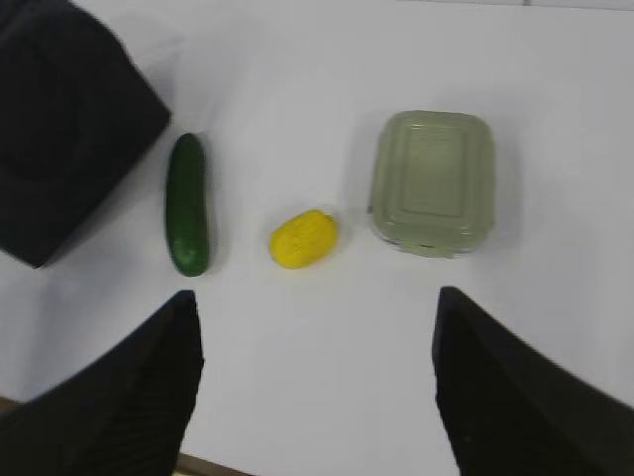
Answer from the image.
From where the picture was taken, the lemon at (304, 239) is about 443mm away.
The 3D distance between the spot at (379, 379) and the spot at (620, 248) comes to 246mm.
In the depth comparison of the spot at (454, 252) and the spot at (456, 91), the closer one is the spot at (454, 252).
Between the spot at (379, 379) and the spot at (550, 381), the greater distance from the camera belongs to the spot at (379, 379).
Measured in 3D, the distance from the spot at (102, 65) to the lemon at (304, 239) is 260mm.
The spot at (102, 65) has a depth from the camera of 474mm.
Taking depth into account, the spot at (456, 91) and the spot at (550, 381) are 518mm apart.
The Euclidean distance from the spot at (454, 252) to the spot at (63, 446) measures 386mm.
